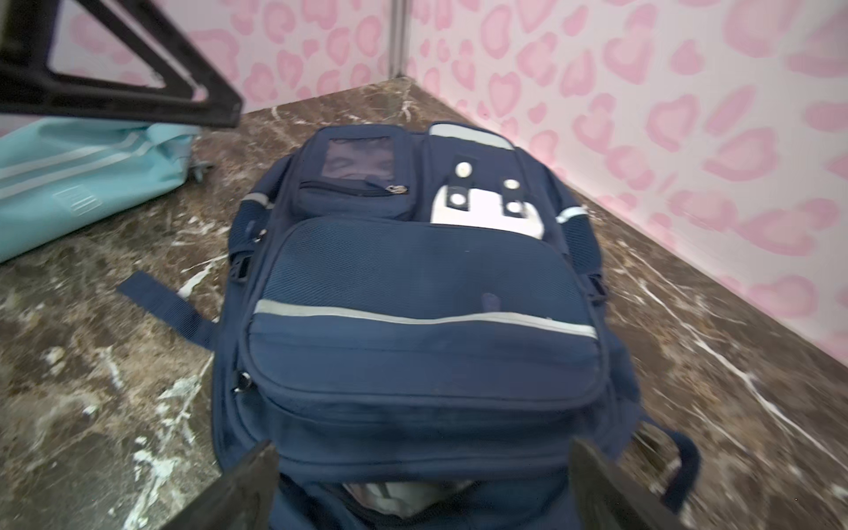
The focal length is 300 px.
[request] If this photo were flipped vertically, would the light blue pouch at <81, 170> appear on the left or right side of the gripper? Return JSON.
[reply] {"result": "left"}
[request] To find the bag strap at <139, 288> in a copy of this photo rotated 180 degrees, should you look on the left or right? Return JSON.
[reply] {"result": "right"}
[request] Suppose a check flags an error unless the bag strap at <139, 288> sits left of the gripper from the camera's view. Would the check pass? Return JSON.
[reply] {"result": "yes"}
